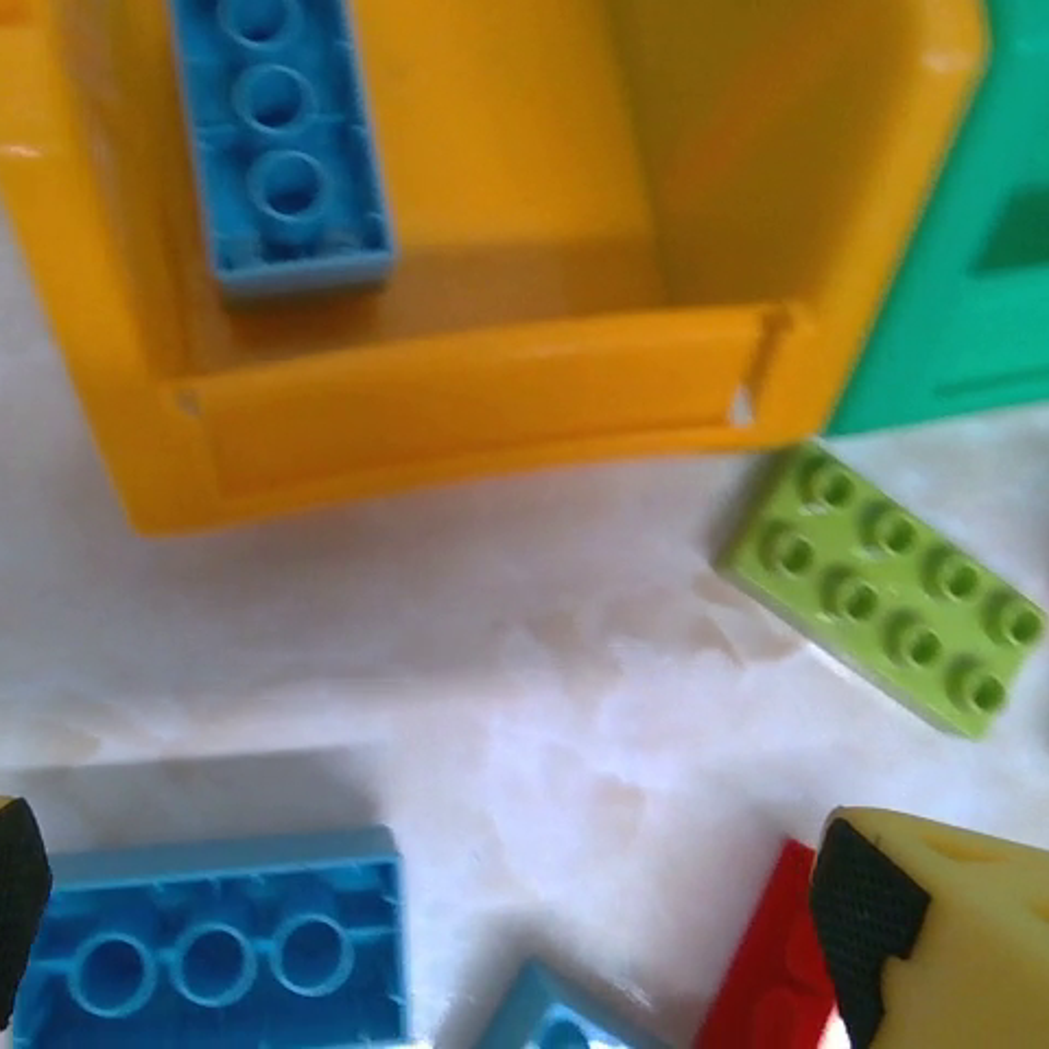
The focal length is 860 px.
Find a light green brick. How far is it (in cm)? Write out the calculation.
Pixel: (888, 588)
Edges: (752, 494), (1010, 685)
Size in pixels = √((1010 − 752)² + (685 − 494)²) = 321 px
True size ≈ 6.3 cm
Distance = focal length × true size / size in pixels = 860 × 6.3 / 321 = 16.9 cm
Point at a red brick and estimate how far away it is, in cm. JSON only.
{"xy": [765, 980], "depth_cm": 16.4}
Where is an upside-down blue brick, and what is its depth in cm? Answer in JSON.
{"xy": [213, 962], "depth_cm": 14.3}
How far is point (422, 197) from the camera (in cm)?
17.4
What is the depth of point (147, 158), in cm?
16.2
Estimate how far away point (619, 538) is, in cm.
17.7
